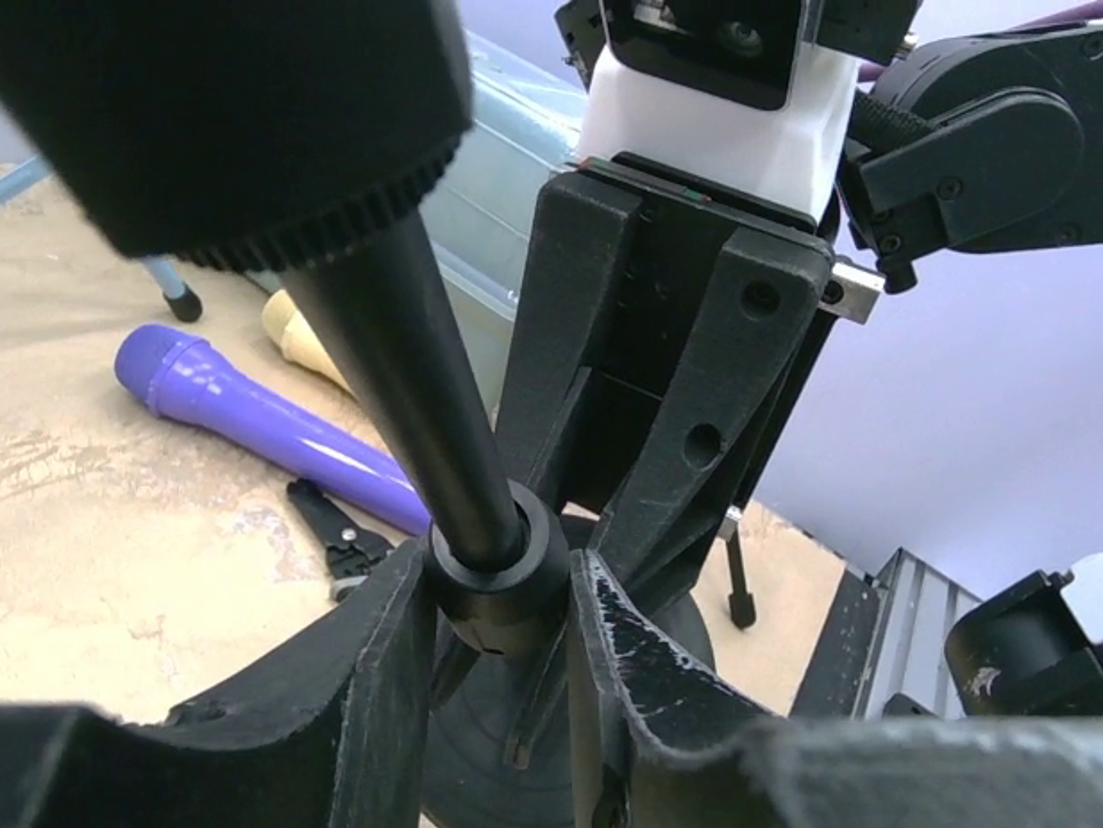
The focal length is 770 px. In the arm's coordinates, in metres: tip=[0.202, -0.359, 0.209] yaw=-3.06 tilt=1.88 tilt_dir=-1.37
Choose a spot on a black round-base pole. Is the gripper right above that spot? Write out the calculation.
Black round-base pole: at (372, 299)
Going straight down, the gripper lands: below the image
Offset right in the image ≈ -0.031 m
Offset up in the image ≈ -0.060 m, after correcting for the viewing angle (in raw pixels, the point is above the landing spot)
Image right, in the arm's axes = (cos(yaw), sin(yaw)) = (cos(-3.06), sin(-3.06)) = (-0.997, -0.082)
Image up, in the arm's axes = (-sin(yaw), cos(yaw)) = (0.082, -0.997)
Move = offset right * image right + offset up * image up = -0.031 * (-0.997, -0.082) + (-0.060) * (0.082, -0.997) = (0.026, 0.062) m
Goal = tip + move = (0.202, -0.359) + (0.026, 0.062) = (0.228, -0.297) m
Distance to move = sqrt(0.026^2 + 0.062^2) = 0.067 m
Lined up (within 0.02 m)? 0.067 >= 0.02, so no
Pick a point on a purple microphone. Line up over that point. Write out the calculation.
Purple microphone: at (177, 374)
Going straight down, the gripper lands: below the image
Offset right in the image ≈ -0.148 m
Offset up in the image ≈ 0.263 m
Image right, in the arm's axes = (cos(yaw), sin(yaw)) = (cos(-3.06), sin(-3.06)) = (-0.997, -0.082)
Image up, in the arm's axes = (-sin(yaw), cos(yaw)) = (0.082, -0.997)
Move = offset right * image right + offset up * image up = -0.148 * (-0.997, -0.082) + 0.263 * (0.082, -0.997) = (0.169, -0.250) m
Goal = tip + move = (0.202, -0.359) + (0.169, -0.250) = (0.371, -0.609) m
Distance to move = sqrt(0.169^2 + (-0.250)^2) = 0.302 m
Lined up before the move (within 0.02 m)? 0.302 >= 0.02, so no
